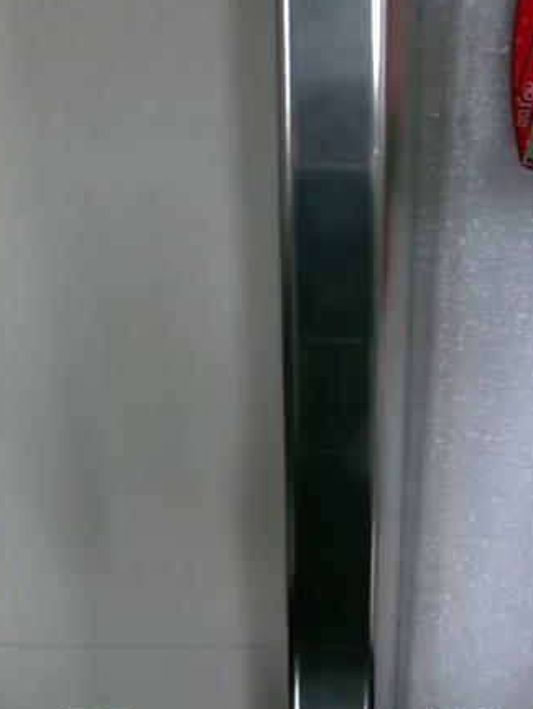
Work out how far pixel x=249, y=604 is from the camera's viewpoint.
4.7 in

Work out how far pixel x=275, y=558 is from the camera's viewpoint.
4.6 in

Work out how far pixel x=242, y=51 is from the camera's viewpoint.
3.9 in

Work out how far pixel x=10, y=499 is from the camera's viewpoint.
4.7 in

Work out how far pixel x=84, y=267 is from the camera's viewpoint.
4.3 in

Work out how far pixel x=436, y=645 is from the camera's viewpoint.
4.4 in

